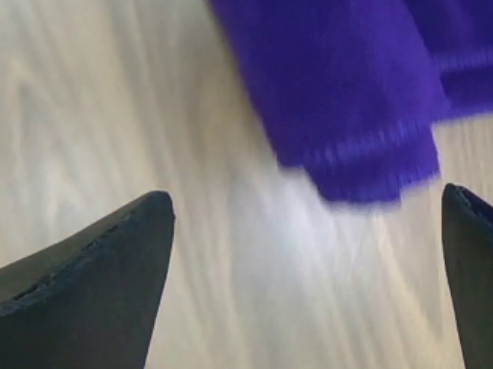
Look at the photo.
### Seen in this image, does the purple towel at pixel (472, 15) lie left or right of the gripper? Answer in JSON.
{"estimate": "right"}

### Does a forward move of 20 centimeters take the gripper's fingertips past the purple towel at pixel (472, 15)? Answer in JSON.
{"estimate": true}

